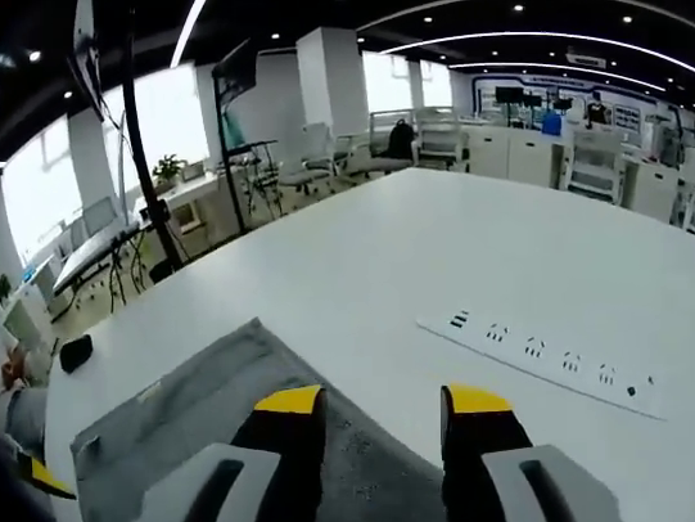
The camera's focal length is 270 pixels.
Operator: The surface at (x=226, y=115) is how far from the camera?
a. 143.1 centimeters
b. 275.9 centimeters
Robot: a
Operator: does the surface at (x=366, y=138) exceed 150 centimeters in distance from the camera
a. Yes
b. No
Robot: a
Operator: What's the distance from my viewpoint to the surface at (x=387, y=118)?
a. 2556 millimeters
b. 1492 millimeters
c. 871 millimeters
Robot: a
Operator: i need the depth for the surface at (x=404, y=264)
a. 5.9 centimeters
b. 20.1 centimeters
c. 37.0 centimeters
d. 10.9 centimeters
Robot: c
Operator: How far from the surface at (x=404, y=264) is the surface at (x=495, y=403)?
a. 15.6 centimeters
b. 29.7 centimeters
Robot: b
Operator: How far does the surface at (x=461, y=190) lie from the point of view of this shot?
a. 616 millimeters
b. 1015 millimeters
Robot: a
